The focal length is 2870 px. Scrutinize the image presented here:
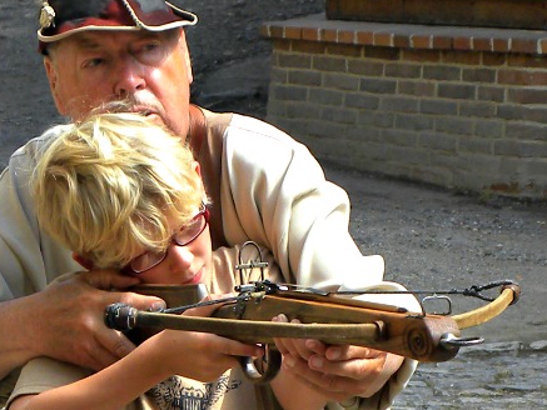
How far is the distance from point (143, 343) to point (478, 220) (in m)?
10.9

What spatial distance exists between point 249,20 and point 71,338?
1861 cm

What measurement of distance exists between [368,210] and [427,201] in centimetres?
52

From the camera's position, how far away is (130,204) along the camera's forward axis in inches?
164

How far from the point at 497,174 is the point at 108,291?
11.7 metres

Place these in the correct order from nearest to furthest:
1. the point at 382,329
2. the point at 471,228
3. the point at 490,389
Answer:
the point at 382,329, the point at 490,389, the point at 471,228

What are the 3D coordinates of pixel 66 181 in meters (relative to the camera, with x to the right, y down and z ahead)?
(-0.30, -0.03, 4.20)

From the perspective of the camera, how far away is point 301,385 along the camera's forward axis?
434 cm

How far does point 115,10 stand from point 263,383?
0.99 m

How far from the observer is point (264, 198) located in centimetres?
475

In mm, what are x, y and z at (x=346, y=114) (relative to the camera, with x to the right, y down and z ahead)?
(440, -550, 17375)

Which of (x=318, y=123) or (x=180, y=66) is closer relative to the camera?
(x=180, y=66)

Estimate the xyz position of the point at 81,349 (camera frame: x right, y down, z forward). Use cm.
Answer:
(-30, 23, 452)

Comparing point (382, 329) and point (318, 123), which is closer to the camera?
point (382, 329)

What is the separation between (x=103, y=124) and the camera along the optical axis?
4.34m

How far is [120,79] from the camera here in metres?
4.85

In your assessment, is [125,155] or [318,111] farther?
[318,111]

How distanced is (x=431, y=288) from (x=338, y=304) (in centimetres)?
888

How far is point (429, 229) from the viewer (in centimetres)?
1485

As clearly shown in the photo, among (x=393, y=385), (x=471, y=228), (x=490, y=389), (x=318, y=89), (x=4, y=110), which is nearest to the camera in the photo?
(x=393, y=385)

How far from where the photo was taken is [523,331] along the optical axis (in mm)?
11703

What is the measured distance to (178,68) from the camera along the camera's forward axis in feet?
16.3

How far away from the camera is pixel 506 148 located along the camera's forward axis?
16.0 metres
